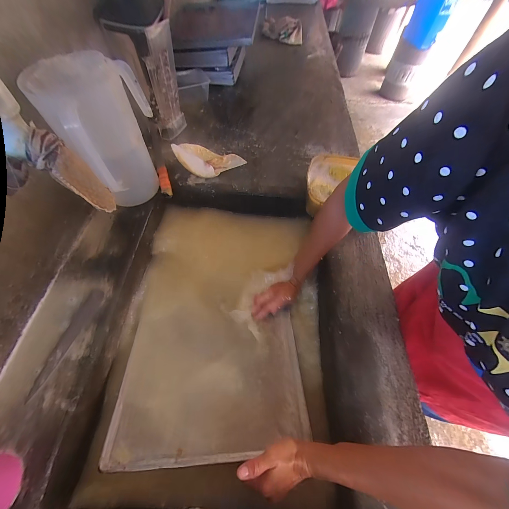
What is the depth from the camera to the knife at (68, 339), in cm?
42.0
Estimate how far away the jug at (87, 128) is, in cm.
49.3
